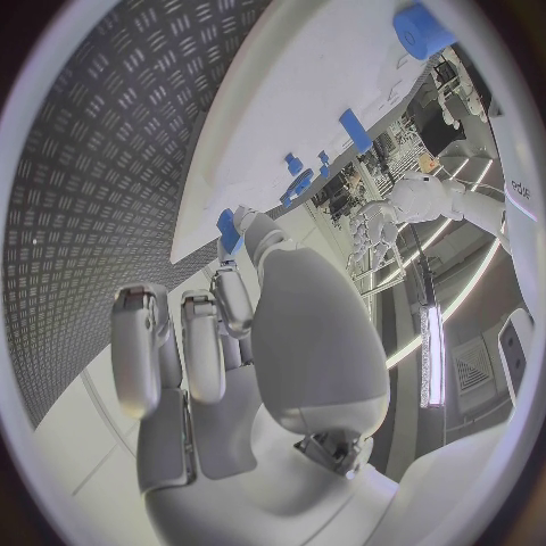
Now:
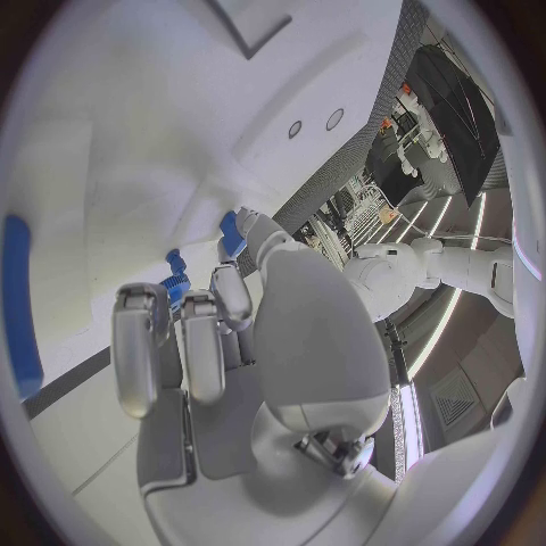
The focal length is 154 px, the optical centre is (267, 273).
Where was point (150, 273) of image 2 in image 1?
[308, 160]
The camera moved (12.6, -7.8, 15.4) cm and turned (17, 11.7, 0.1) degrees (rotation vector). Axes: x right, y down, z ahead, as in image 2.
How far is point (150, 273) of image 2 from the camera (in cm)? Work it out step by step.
Same point in image 1: (308, 160)
Lens distortion: too large to triangulate
Depth by eye ≈ 11.8 cm
